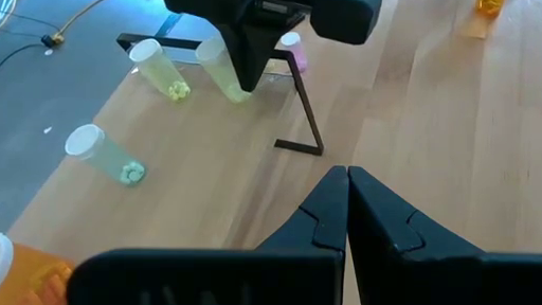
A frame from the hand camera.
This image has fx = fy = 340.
(1) Is the small bottle seen at (x=92, y=147) too wide to fit between gripper fingers that open to 43 mm?
1. Yes
2. No
Solution: 2
(2) To place the smaller bottle seen at (x=212, y=53) at the small bottle seen at (x=92, y=147), which direction across the image would it travel, left or right?
1. left
2. right
Solution: 1
(3) As the frame is displayed, does the smaller bottle seen at (x=212, y=53) sit down or up from the small bottle seen at (x=92, y=147)?
1. down
2. up
Solution: 2
